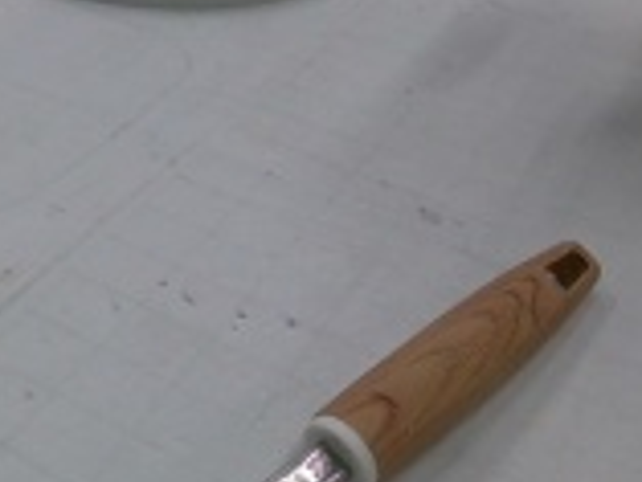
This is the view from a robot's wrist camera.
Query: need distance point (541, 165) to point (488, 455)
Report lengths in cm. Digits only.
Result: 14.7
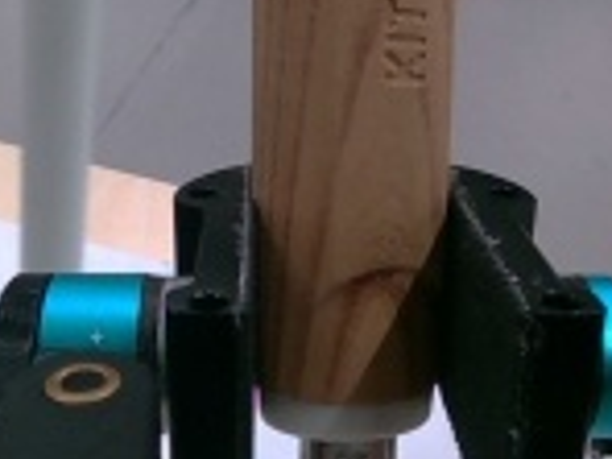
Query: need distance point (192, 43) to point (35, 126)
Report lengths in cm. Digits only.
Result: 182.3
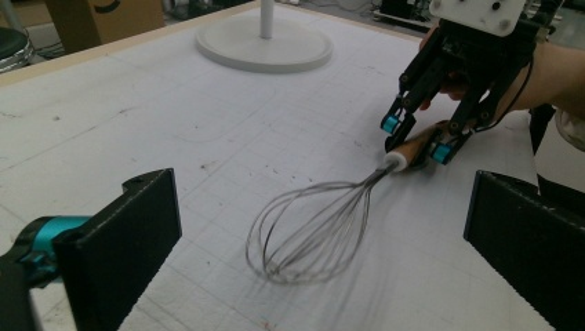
Query: need distance point (167, 272) to point (15, 142)
Report lengths in cm. Digits only.
Result: 18.8
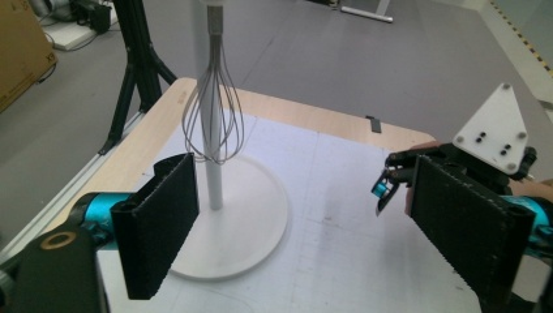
Query: need distance point (277, 294) to point (462, 162)
Report lengths in cm. Digits only.
Result: 25.8
